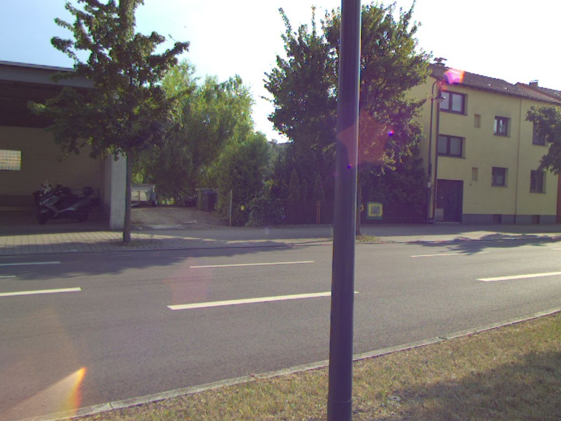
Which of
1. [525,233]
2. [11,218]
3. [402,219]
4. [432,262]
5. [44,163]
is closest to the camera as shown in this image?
[432,262]

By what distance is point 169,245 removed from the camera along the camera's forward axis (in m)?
13.9

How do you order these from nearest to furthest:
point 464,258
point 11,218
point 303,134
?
1. point 464,258
2. point 303,134
3. point 11,218

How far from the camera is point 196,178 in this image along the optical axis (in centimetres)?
3063

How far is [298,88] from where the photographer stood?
53.8 feet

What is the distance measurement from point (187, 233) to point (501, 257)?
30.7 ft

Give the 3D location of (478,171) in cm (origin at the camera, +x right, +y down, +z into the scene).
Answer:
(1087, -205, 2685)

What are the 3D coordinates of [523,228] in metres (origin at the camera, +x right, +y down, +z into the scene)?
(11.58, 0.82, 23.34)

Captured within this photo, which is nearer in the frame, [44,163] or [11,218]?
[11,218]

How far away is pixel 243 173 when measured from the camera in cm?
2385

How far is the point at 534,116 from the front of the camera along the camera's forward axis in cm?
2340

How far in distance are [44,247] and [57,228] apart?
433cm

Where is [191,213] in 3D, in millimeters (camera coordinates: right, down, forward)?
(-3919, 106, 22433)

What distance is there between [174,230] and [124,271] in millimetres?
7786

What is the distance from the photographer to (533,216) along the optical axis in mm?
29564

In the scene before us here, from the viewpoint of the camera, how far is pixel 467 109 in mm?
26129

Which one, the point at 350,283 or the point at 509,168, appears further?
the point at 509,168

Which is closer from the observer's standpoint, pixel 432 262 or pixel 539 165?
pixel 432 262

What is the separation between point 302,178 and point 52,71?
11.5 meters

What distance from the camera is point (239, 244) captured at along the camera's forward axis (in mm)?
14340

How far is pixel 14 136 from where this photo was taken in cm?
3315

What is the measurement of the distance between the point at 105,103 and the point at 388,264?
8471mm

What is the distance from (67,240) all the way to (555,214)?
103 ft
